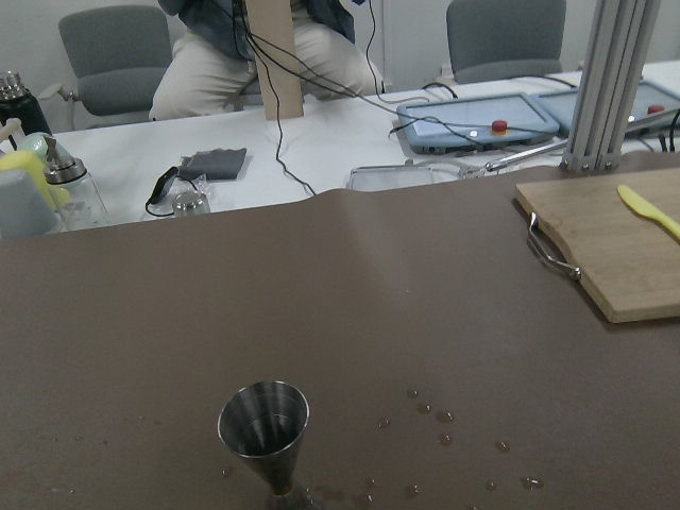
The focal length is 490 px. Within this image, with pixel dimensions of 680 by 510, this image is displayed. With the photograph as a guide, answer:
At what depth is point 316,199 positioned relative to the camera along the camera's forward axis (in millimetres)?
651

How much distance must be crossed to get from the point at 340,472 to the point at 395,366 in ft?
0.346

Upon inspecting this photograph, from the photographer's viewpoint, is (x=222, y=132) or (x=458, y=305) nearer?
(x=458, y=305)

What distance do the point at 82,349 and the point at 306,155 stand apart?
643 mm

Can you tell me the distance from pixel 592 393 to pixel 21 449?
1.472ft

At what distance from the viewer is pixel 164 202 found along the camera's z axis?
0.879 m

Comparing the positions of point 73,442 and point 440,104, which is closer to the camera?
point 73,442

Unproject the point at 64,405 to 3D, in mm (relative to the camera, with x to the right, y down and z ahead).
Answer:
(-233, 125, 416)

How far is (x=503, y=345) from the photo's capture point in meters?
0.431

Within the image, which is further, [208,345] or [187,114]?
[187,114]

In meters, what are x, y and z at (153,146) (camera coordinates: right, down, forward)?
(-0.422, -0.252, 1.114)

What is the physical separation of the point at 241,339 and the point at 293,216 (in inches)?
8.45

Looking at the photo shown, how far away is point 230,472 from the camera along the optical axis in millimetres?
356

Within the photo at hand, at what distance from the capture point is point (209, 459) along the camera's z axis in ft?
1.200

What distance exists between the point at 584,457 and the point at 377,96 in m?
1.088

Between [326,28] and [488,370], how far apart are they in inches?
51.46

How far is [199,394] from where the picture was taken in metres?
0.414

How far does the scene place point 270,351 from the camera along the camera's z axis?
1.469ft

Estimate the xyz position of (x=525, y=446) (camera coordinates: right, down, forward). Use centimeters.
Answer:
(13.3, 13.6, 35.4)

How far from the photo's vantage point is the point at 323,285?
1.694 feet

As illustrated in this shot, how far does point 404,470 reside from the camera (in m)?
0.348

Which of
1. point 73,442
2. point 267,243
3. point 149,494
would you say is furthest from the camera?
point 267,243

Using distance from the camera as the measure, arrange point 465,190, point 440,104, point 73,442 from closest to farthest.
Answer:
point 73,442 → point 465,190 → point 440,104
